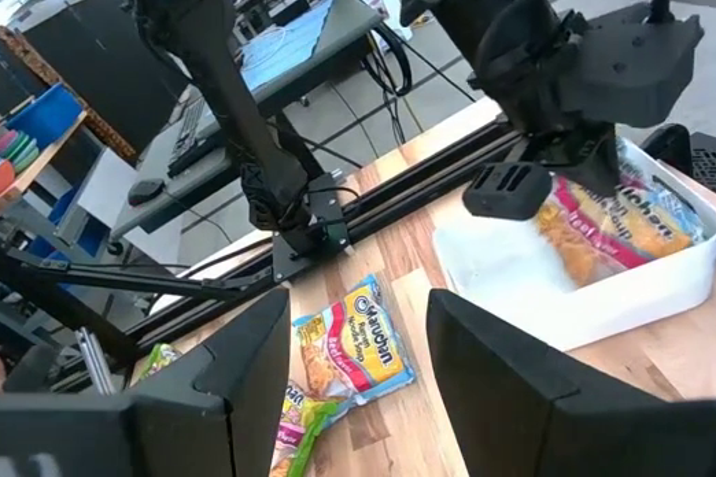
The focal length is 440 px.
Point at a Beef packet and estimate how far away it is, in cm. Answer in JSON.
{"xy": [358, 366], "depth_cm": 45.0}
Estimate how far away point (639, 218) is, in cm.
34.7
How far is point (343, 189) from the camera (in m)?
0.70
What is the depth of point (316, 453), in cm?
44.2
